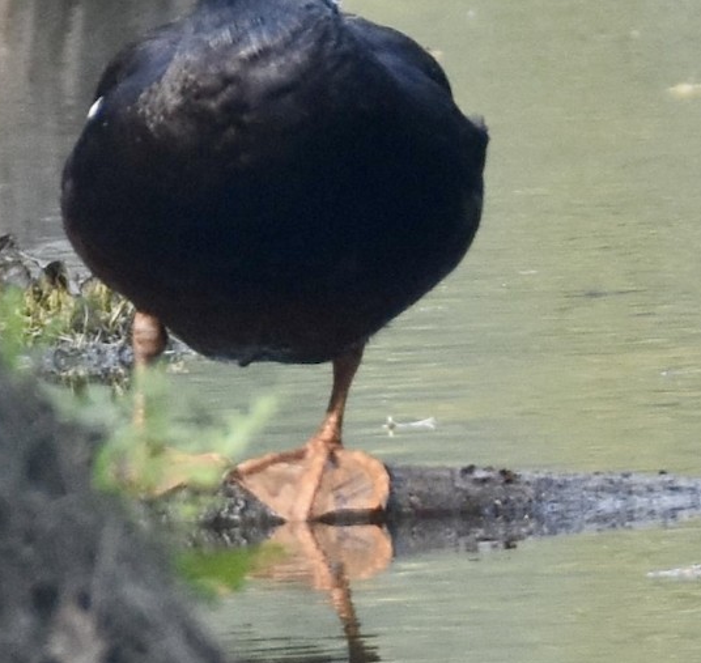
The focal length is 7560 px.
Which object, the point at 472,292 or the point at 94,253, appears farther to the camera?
the point at 472,292

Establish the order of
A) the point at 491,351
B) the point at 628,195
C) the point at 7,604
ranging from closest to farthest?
the point at 7,604 < the point at 491,351 < the point at 628,195

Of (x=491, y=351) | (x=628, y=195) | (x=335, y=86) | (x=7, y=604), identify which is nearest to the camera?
(x=7, y=604)

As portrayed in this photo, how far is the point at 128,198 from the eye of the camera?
501 inches

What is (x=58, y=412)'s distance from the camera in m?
7.79

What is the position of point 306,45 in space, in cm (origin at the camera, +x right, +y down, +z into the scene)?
(-7, -48, 1258)

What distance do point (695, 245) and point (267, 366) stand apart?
6.16ft

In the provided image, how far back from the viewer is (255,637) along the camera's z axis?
38.3ft

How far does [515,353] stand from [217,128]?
247 cm

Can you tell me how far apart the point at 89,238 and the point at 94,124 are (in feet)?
0.65

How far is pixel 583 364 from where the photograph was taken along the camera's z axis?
1465cm

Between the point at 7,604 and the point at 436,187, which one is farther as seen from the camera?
the point at 436,187

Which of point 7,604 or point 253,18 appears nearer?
point 7,604

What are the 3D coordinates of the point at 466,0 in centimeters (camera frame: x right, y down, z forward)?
(37, -105, 2395)

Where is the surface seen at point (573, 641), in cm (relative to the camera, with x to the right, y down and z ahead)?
(33, 46, 1129)

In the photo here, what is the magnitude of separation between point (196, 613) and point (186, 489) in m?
4.89

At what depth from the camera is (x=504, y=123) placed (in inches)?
789

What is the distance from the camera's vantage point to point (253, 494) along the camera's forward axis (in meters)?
13.1

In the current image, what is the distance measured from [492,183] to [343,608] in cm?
671

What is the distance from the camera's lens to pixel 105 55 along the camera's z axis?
75.4 feet

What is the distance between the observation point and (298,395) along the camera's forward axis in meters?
14.6

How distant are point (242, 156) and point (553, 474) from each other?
2.62 ft

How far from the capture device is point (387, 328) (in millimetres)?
15529
